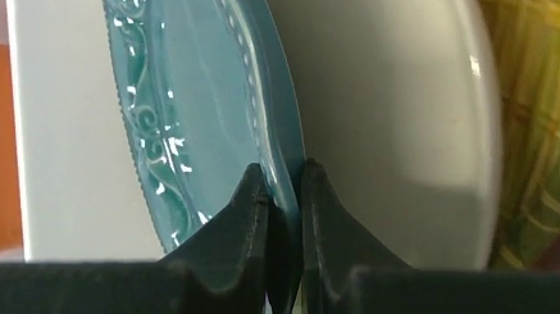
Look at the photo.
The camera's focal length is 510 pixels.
Distance from the jaw tips to the blue plate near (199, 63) along the approach axis?
Around 7.7cm to go.

what's the side-to-side gap from the fingers to the blue plate
Just about 4.0cm to the left.

